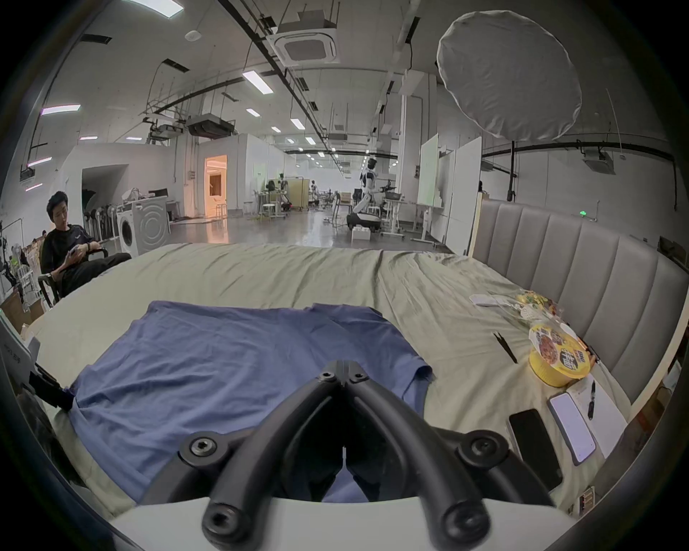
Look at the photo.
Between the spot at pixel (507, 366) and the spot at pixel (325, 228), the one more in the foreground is the spot at pixel (507, 366).
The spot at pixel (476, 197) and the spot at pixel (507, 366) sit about 257 centimetres from each other.
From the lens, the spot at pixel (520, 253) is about 65 centimetres away.
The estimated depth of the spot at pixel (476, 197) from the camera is 213 centimetres.
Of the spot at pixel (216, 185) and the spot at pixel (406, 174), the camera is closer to the spot at pixel (406, 174).
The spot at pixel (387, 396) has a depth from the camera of 7 centimetres.
